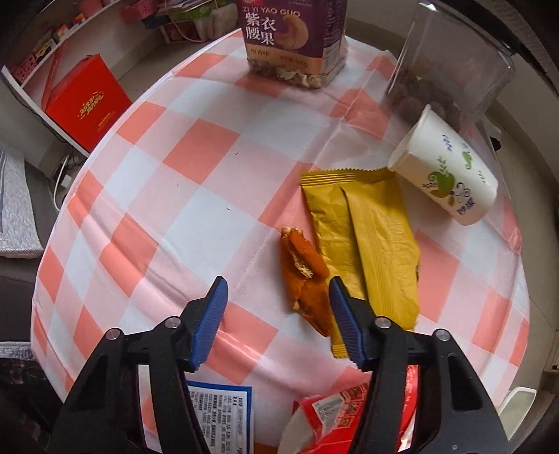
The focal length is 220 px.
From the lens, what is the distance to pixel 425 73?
0.372ft

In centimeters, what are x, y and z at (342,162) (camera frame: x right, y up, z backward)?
(4.9, 5.1, -15.8)

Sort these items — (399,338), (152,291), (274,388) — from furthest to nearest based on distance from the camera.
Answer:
(152,291) > (274,388) > (399,338)

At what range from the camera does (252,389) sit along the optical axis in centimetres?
11.9

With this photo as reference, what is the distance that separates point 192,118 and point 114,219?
0.125 meters

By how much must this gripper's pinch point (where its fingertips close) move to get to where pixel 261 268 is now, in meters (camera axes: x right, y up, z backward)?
(-0.013, 0.010, -0.012)

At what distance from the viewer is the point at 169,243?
5.91 inches

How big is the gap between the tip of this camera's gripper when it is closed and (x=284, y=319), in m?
0.024

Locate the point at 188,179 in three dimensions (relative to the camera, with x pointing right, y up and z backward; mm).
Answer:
(-75, 40, -164)

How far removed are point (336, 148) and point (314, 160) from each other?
2.2 centimetres

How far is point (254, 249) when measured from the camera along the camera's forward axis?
0.476ft

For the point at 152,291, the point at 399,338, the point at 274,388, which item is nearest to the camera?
the point at 399,338

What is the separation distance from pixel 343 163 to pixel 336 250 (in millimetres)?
69

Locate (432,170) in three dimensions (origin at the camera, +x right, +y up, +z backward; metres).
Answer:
(0.096, 0.037, -0.107)

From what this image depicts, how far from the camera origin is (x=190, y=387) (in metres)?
0.115

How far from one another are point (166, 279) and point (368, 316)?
138 millimetres

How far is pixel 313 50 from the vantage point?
0.453 feet

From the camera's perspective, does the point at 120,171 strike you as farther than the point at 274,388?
Yes

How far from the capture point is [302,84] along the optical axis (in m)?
0.184

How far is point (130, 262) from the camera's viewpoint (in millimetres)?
147

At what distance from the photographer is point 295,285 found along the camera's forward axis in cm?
12.5

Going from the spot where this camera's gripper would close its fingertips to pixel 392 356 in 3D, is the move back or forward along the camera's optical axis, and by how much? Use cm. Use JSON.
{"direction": "back", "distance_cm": 7.4}

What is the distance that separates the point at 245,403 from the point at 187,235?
0.129 m

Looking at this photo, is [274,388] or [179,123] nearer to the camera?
[274,388]

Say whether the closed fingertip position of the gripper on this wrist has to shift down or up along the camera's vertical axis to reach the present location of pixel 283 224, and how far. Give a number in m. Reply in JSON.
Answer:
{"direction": "up", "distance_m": 0.039}

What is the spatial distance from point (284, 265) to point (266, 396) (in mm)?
98

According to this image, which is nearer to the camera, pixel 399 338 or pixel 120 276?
pixel 399 338
